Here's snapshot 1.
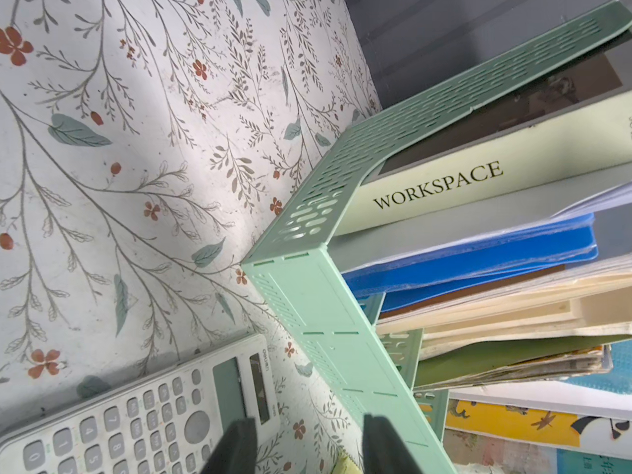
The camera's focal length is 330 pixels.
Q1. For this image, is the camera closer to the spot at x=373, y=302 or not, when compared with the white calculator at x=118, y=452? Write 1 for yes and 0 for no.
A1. 0

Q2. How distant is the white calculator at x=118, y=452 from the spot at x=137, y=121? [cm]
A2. roughly 19.6 centimeters

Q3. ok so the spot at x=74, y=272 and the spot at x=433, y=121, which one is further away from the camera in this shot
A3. The spot at x=433, y=121, I'd say.

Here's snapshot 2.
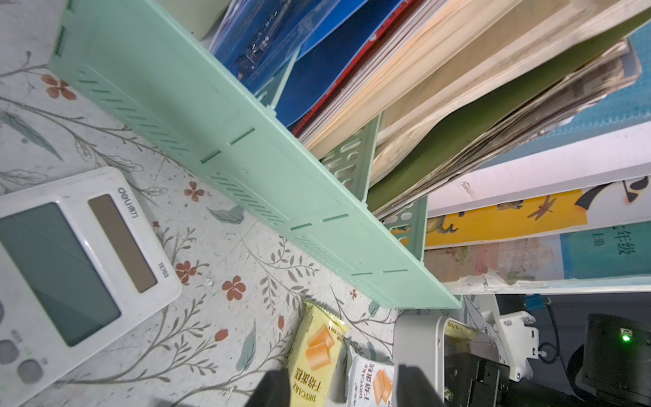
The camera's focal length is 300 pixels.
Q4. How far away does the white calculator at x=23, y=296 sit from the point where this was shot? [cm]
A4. 13.4 centimeters.

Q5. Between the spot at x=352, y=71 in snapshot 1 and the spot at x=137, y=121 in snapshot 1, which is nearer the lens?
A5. I'd say the spot at x=137, y=121 in snapshot 1.

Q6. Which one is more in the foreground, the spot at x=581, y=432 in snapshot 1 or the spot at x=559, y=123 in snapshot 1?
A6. Going with the spot at x=559, y=123 in snapshot 1.

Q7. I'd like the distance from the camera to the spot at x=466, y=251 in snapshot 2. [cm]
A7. Looks like 27.5 centimeters.

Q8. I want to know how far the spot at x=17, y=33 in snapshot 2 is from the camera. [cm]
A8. I'd estimate 16.2 centimeters.

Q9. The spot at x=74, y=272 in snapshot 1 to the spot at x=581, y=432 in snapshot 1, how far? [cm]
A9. Straight line: 44.7 centimeters.

